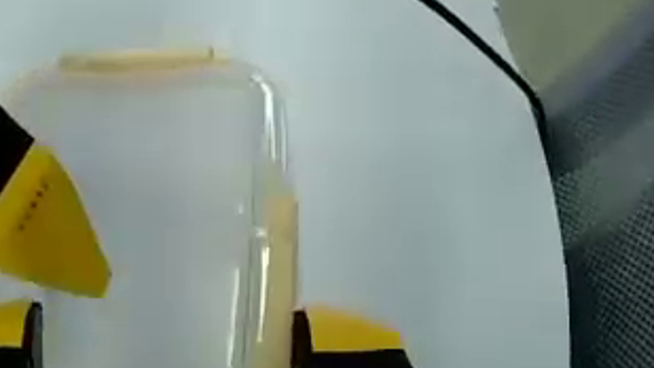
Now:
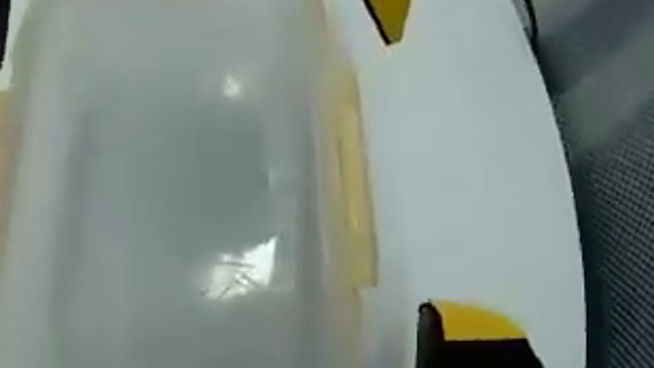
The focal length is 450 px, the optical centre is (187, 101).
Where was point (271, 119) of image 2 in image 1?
[230, 211]
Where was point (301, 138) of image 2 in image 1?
[257, 232]
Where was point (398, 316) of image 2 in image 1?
out of view
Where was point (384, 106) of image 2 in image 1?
[347, 200]
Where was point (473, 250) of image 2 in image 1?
[427, 351]
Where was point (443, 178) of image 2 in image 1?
[403, 277]
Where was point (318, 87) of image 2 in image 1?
[281, 180]
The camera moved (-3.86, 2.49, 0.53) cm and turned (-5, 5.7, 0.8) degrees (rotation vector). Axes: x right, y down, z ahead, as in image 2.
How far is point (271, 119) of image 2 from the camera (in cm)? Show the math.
Same point in image 1: (230, 211)
Lens distortion: small
Without the rotation = (230, 211) rotated by (5, -5.7, -0.8) degrees = (186, 169)
Shift in x = 186 − 271 = -85 px
Pixels from centre = 186 − 187 = -1 px
Depth = (focal length × move right − pixels from centre × move ahead) / shift = (450 × (-3.86) − (-1) × 0.53) / (-85) = (-1737 − (-0.53)) / (-85) = -1736.47 / (-85) = 20.4 cm
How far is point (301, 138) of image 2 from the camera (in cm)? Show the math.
Same point in image 1: (257, 232)
Lens distortion: small
Without the rotation = (257, 232) rotated by (5, -5.7, -0.8) degrees = (212, 189)
Shift in x = 212 − 301 = -89 px
Pixels from centre = 212 − 187 = 25 px
Depth = (focal length × move right − pixels from centre × move ahead) / shift = (450 × (-3.86) − 25 × 0.53) / (-89) = (-1737 − 13.25) / (-89) = -1750.25 / (-89) = 19.7 cm
